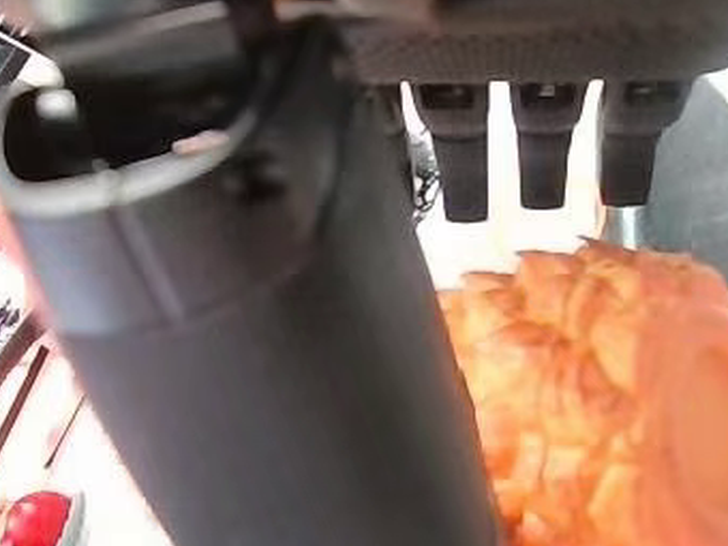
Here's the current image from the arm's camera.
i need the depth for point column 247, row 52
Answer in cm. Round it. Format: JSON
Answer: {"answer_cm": 5}
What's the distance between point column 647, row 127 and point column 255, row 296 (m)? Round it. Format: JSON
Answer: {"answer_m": 0.09}
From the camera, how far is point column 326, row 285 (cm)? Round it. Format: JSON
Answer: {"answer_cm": 6}
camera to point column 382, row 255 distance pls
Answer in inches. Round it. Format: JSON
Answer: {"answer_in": 3}
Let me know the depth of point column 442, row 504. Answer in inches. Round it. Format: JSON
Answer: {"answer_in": 3}
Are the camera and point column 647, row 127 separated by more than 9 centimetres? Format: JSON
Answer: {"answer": true}
